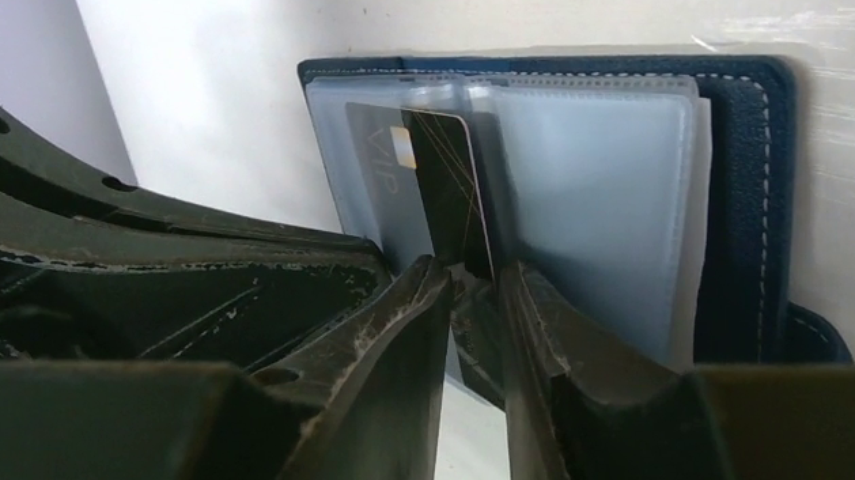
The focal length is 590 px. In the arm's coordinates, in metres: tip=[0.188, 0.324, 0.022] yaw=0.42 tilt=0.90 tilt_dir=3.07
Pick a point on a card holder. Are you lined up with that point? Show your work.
Card holder: at (759, 329)
Where the gripper would land if lowered vertically: (474, 269)
Gap right in the image: about 0.067 m
Gap up in the image: about 0.019 m, after correcting for the viewing angle (in raw pixels, the point is below the landing spot)
Image right, in the arm's axes = (cos(yaw), sin(yaw)) = (cos(0.42), sin(0.42)) = (0.913, 0.408)
Image up, in the arm's axes = (-sin(yaw), cos(yaw)) = (-0.408, 0.913)
Move = gap right * image right + gap up * image up = 0.067 * (0.913, 0.408) + 0.019 * (-0.408, 0.913) = (0.053, 0.045) m
Goal = tip + move = (0.188, 0.324) + (0.053, 0.045) = (0.241, 0.369) m
Distance to move = sqrt(0.053^2 + 0.045^2) = 0.070 m
Lined up (within 0.02 m)? 0.070 >= 0.02, so no
